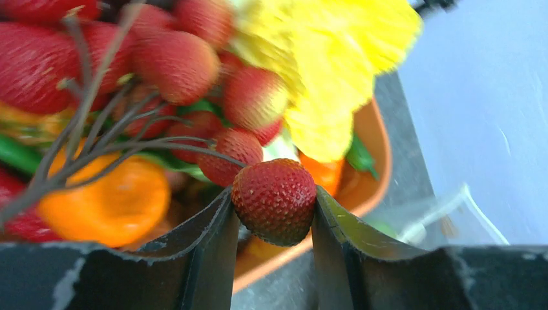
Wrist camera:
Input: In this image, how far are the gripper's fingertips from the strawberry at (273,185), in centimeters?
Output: I'd put it at 4 centimeters.
